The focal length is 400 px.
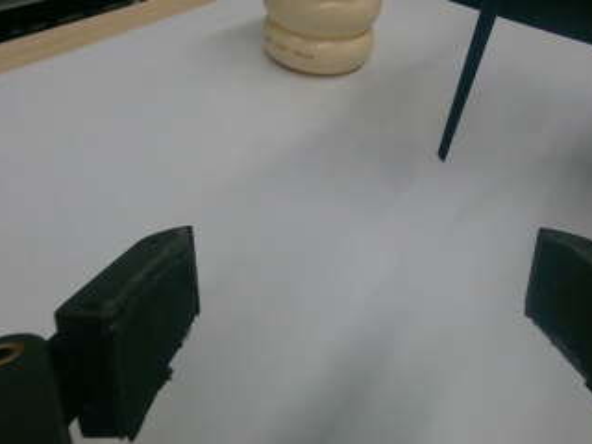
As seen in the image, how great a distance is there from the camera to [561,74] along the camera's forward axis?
38.7cm

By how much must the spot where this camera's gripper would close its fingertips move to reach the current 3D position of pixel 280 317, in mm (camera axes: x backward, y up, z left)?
(-78, -38, 26)

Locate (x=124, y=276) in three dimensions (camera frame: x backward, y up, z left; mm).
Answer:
(-73, -10, 30)

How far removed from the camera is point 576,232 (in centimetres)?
23.9

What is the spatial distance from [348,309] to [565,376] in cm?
10.5

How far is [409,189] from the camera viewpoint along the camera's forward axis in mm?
256

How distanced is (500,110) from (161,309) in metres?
0.34

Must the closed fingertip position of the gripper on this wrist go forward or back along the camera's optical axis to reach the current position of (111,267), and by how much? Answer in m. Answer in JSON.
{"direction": "back", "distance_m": 0.035}

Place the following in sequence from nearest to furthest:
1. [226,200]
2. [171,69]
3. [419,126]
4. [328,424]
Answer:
1. [328,424]
2. [226,200]
3. [419,126]
4. [171,69]

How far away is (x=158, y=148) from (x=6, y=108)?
0.379 ft

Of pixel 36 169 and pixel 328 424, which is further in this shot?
pixel 36 169

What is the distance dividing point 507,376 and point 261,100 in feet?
0.82

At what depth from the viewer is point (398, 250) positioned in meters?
0.22

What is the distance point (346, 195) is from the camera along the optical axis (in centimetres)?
25.0

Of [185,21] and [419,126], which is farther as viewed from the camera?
[185,21]

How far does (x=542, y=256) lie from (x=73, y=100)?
0.32 metres

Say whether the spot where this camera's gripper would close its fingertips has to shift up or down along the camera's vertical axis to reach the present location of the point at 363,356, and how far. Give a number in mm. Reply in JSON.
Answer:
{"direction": "down", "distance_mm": 54}

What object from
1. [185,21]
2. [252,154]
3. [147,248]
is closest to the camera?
[147,248]

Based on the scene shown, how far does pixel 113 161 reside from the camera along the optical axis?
0.26 m

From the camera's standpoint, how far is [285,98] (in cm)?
32.1

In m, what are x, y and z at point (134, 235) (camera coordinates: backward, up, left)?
(-0.219, -0.007, 0.085)

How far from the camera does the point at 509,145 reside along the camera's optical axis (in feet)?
0.97

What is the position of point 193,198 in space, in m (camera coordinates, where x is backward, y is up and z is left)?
(-0.240, 0.014, 0.060)

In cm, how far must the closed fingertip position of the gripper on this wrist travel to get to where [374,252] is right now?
11.1

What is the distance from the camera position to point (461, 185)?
26.1 centimetres

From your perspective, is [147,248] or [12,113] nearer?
[147,248]

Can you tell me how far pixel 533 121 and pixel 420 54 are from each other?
0.435 ft
